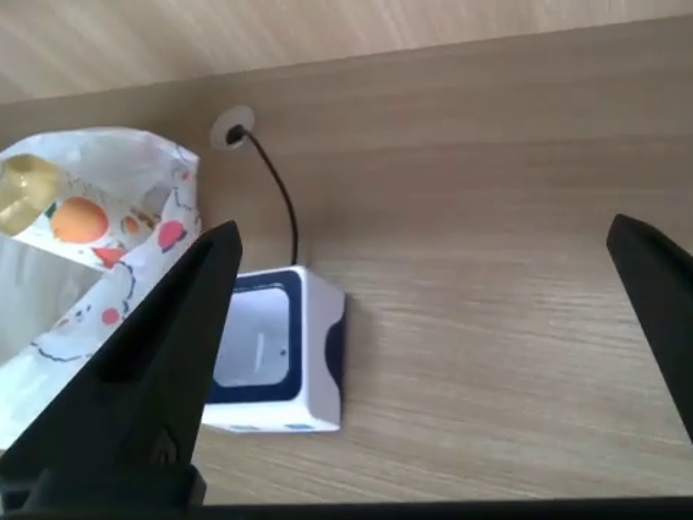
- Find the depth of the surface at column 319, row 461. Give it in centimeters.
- 33.6 centimeters
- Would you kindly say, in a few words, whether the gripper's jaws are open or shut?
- Open, spread wide apart
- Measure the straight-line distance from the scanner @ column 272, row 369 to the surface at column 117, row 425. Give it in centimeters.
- 25.1 centimeters
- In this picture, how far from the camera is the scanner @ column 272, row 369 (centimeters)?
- 31.7 centimeters
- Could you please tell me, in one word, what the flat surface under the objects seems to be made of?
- Wood
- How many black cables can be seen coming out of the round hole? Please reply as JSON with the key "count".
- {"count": 1}
